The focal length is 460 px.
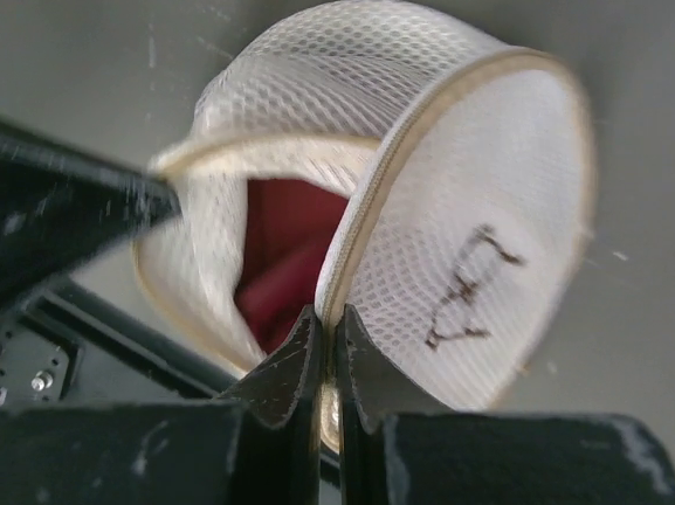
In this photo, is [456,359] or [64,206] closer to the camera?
[64,206]

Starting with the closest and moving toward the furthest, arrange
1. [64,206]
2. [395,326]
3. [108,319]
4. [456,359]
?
1. [64,206]
2. [395,326]
3. [456,359]
4. [108,319]

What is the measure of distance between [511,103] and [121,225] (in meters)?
0.14

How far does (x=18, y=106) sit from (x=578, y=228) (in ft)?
1.06

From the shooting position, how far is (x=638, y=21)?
18.9 cm

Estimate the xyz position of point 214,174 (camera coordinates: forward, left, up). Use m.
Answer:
(0.161, 0.043, 0.027)

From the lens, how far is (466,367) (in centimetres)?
19.2

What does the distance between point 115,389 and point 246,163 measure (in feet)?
0.86

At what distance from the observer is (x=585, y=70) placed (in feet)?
0.65

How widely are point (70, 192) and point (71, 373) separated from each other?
0.849 ft

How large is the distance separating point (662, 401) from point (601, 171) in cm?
13.4

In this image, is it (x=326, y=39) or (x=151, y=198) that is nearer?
(x=151, y=198)

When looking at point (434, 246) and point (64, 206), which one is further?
point (434, 246)

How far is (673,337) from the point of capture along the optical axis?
0.23 meters

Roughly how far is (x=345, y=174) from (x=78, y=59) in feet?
0.65

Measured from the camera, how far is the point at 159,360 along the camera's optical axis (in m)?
0.34

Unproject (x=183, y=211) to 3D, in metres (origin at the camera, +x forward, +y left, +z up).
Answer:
(0.166, 0.056, 0.015)

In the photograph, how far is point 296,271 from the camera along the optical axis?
18.1cm

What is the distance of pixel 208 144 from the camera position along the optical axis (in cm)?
15.3

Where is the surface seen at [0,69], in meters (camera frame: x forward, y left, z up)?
(0.270, 0.199, 0.108)

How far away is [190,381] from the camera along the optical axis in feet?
1.09

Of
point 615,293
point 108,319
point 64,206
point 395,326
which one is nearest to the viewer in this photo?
point 64,206

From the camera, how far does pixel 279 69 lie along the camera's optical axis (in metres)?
0.16
